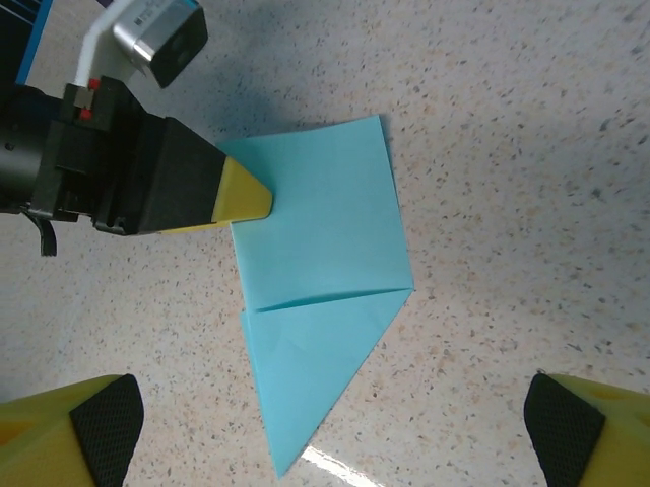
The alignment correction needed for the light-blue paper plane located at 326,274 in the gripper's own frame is 0.2cm to the left and 4.4cm down.
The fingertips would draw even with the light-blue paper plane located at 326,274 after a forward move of 13.2cm.
